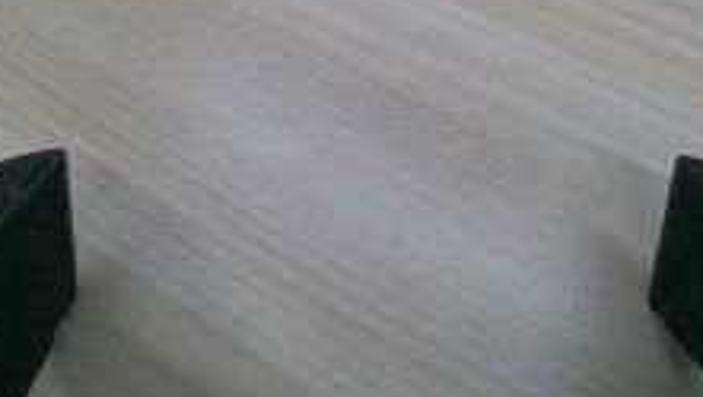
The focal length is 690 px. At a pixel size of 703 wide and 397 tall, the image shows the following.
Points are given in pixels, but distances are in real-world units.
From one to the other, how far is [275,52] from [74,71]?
37 mm

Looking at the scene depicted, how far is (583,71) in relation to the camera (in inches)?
5.02

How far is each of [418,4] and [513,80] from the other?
23 mm

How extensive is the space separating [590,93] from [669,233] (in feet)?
0.133

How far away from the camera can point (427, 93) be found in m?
0.124

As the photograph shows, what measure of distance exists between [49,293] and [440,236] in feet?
0.198

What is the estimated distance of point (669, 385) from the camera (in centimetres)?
10.9

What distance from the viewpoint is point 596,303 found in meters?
0.113

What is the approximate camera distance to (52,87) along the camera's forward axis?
0.392ft

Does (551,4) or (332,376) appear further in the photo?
(551,4)

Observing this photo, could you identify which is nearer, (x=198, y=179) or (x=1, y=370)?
(x=1, y=370)

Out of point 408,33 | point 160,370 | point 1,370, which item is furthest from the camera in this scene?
point 408,33

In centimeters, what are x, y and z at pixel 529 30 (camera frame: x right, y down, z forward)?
(3.3, -3.2, 13.0)

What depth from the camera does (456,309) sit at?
0.363 ft

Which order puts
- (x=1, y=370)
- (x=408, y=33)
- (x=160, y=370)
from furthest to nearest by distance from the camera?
(x=408, y=33), (x=160, y=370), (x=1, y=370)

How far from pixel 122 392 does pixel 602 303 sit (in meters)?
0.074

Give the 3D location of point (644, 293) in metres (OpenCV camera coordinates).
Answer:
(0.045, 0.015, 0.114)

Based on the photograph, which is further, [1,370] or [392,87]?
[392,87]

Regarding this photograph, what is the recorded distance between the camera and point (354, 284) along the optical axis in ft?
0.364

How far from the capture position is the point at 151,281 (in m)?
0.109

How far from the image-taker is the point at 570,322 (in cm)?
11.1

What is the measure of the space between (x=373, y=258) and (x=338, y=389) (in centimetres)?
2.1

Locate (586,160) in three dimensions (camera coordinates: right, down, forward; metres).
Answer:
(0.040, -0.007, 0.121)
